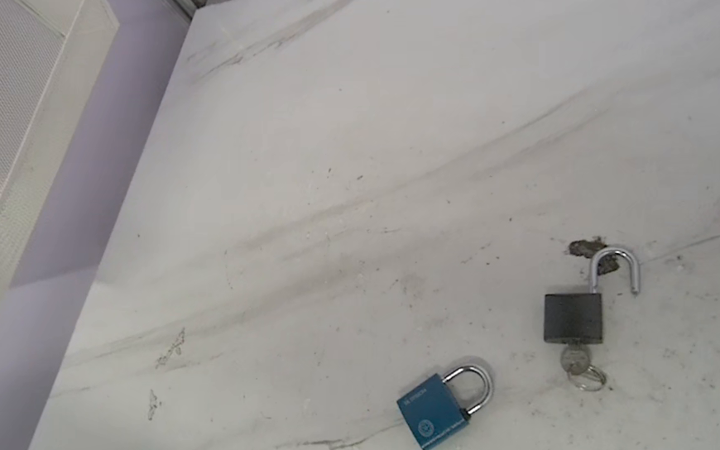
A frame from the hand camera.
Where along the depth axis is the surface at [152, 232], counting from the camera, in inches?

24.1 inches, roughly.

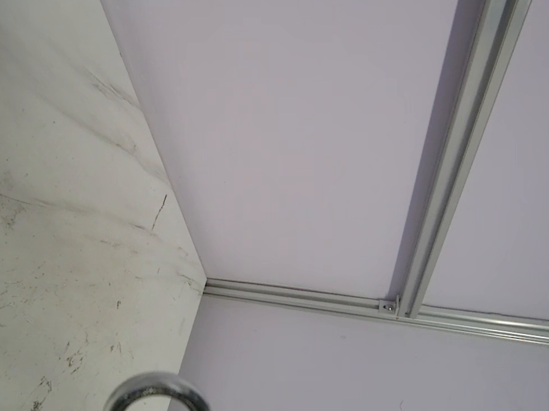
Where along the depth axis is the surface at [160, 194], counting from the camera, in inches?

22.8 inches, roughly.

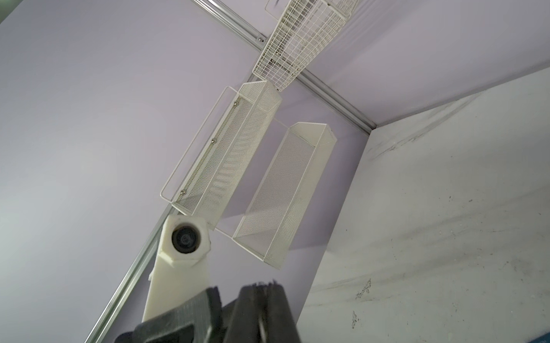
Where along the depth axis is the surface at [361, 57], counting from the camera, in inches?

24.9 inches, roughly.

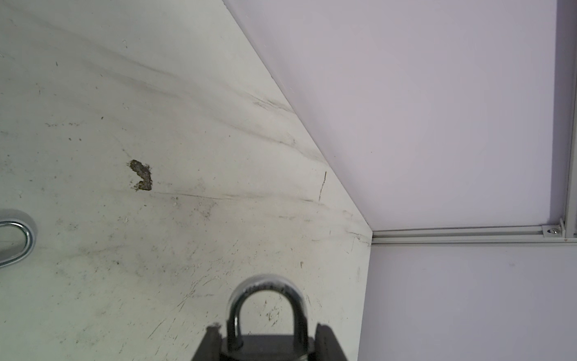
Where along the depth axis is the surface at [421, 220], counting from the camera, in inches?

28.2 inches, roughly.

